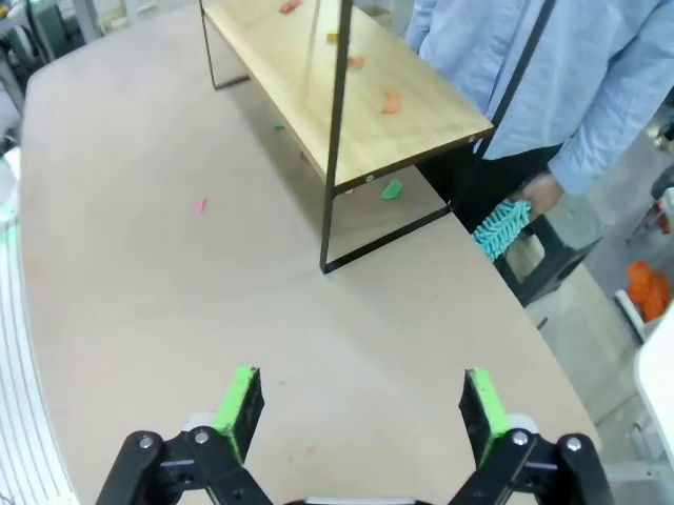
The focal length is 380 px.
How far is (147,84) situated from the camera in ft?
1.981

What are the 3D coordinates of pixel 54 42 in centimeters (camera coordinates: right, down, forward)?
(-177.6, -137.8, 161.7)

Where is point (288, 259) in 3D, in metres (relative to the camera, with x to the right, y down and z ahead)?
(-0.059, -0.002, 0.460)

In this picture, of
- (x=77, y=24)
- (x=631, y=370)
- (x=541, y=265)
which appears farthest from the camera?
(x=77, y=24)

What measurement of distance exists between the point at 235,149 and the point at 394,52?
10.55 inches

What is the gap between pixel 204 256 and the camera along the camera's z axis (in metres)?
0.455

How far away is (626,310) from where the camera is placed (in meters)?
1.433

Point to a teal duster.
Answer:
(500,227)

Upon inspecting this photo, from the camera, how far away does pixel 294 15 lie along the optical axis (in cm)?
44.6

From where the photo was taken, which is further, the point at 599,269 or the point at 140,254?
the point at 599,269

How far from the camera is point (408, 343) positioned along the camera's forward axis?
16.57 inches

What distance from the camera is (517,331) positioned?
0.434 meters

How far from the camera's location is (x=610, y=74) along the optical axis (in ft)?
1.335

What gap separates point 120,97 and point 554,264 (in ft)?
4.053

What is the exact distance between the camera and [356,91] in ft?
1.224

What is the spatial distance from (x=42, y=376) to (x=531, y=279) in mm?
1329

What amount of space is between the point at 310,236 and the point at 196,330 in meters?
0.182

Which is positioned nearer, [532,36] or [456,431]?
[532,36]
